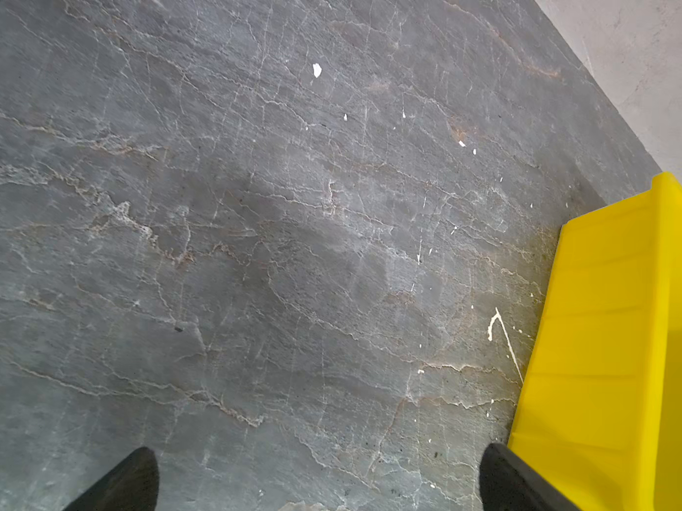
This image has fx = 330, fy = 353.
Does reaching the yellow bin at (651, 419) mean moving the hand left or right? right
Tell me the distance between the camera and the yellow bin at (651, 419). 163 mm
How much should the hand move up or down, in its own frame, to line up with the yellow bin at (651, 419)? down by 40 mm
